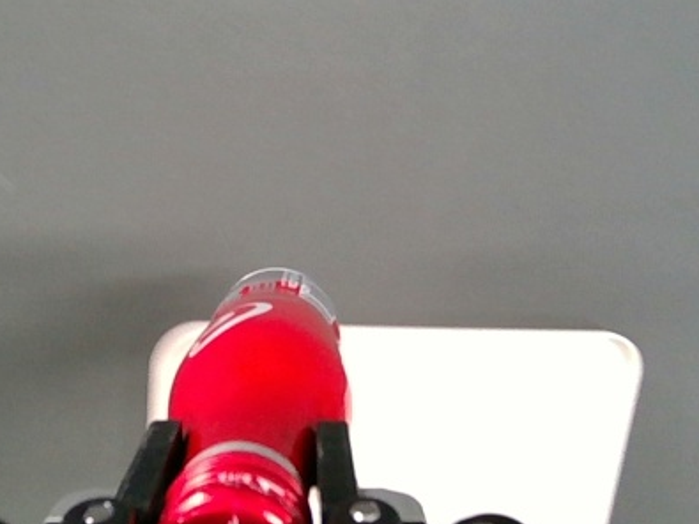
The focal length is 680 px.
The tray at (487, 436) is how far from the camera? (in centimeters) About 55.7 cm
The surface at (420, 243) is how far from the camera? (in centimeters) About 49.6 cm
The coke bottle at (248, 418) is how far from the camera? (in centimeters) About 14.6 cm
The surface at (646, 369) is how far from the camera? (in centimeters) About 58.7 cm
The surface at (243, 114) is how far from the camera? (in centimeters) About 43.5 cm
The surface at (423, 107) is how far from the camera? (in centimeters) About 46.8 cm
